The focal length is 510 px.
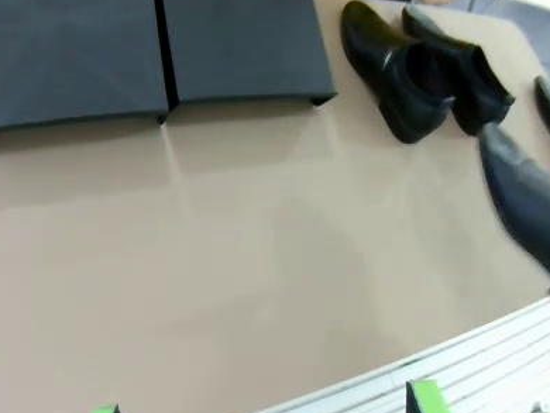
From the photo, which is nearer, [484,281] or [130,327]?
[130,327]

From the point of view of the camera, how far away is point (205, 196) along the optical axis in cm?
60.0

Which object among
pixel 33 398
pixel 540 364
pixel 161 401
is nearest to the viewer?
pixel 33 398

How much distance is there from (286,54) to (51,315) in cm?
42.1

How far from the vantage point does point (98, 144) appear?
0.58 meters

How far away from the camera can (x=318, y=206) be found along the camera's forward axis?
0.65 meters

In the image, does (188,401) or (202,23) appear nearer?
(188,401)

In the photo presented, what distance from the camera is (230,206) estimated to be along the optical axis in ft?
1.99

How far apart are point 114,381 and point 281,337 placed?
0.19 metres

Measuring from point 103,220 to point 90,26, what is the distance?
22.3 cm

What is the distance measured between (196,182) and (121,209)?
0.10m

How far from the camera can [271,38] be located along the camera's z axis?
63.4 centimetres

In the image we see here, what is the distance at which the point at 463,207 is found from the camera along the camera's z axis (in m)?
0.75

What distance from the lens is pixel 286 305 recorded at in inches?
22.88

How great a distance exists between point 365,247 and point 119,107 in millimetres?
350

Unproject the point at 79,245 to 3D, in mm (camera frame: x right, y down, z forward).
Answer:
(-209, 39, 521)

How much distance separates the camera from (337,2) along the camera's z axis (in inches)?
32.99

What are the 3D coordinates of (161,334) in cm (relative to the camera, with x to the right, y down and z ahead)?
(-11.9, 13.3, 51.6)

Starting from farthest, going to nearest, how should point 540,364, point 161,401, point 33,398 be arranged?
point 540,364 > point 161,401 > point 33,398

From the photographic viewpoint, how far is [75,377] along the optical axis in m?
0.46

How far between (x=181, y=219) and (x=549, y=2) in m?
1.29

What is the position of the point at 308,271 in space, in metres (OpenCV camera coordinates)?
(0.040, 0.077, 0.610)

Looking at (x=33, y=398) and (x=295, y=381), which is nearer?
(x=33, y=398)
